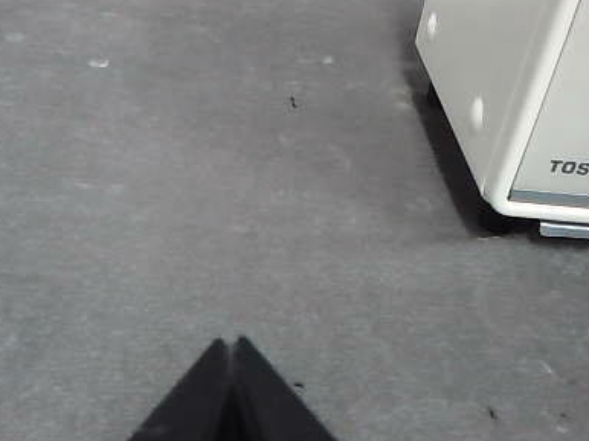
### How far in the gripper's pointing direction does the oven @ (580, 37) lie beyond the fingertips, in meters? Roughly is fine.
around 0.18 meters

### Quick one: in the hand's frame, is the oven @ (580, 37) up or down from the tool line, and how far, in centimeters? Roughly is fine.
up 3 centimeters

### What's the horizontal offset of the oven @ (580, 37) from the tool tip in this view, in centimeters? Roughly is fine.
right 14 centimeters

